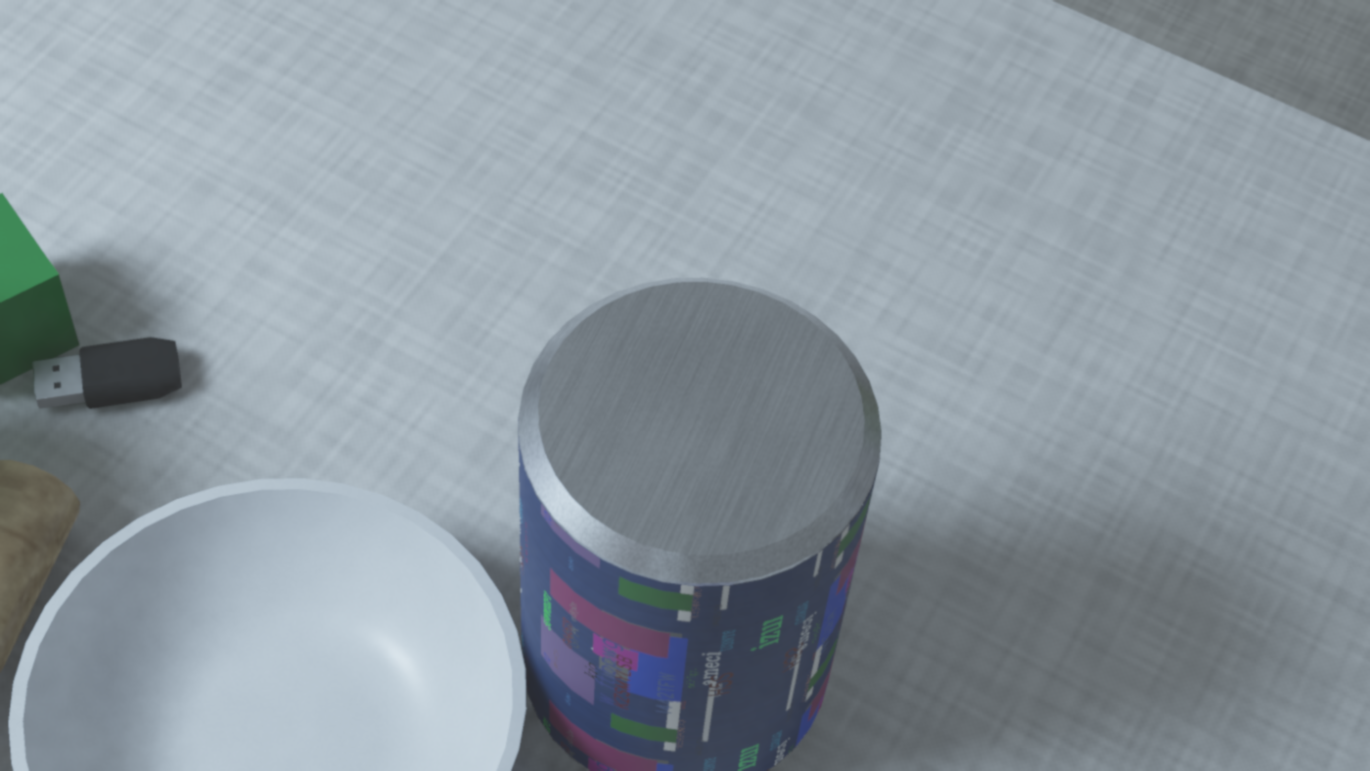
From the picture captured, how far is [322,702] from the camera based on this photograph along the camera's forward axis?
53.3 centimetres

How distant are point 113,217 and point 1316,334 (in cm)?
32.7

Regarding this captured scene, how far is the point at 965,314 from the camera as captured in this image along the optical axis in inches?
24.07

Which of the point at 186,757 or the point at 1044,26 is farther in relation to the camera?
the point at 1044,26

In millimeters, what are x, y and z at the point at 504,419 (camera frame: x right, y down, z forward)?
(-47, 9, 585)

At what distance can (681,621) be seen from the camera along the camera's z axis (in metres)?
0.453

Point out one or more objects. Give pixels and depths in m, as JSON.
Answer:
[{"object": "can", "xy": [689, 524], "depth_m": 0.443}]

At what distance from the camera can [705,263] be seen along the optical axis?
61.6 centimetres

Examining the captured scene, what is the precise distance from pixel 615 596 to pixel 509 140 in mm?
218

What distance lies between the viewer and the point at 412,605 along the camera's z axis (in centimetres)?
53.8

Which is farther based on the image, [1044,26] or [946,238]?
[1044,26]

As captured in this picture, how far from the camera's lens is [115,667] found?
0.527 m

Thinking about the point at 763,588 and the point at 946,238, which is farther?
the point at 946,238

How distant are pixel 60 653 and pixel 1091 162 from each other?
313 millimetres

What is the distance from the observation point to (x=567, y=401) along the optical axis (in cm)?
45.7

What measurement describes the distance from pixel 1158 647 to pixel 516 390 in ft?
0.575

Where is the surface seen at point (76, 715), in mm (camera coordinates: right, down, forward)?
(-138, 75, 516)

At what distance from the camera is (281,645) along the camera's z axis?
0.541 meters
